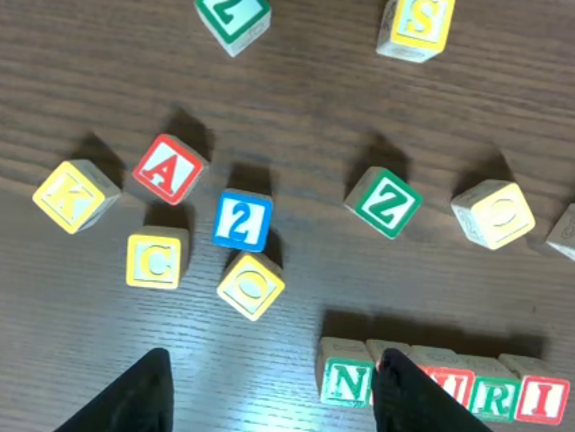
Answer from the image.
To reach the yellow cube at column 253, row 285, does the yellow block at column 153, row 263 need to go left or right, judging by the image?
A) left
B) right
B
Estimate the width of the green block at column 384, row 202: is it below 70 millimeters?
A) Yes
B) No
A
Would you say the yellow block at column 153, row 263 is wider than 60 millimeters?
A) No
B) Yes
A
To get to the green block at column 384, row 202, must the yellow cube at column 253, row 285 move right or left in the picture?
A) left
B) right
B
Which way does the yellow cube at column 253, row 285 have to go in the picture to reach the green block at column 384, row 202? Up or down?
A) up
B) down
A
